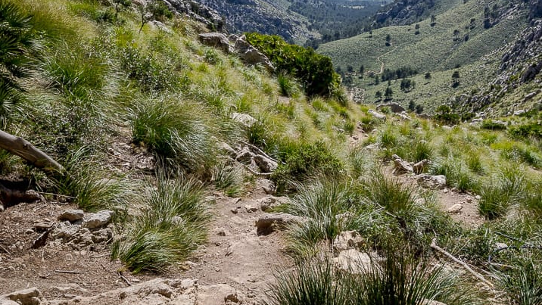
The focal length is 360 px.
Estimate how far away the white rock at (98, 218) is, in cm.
363.1
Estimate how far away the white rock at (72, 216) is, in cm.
353.3
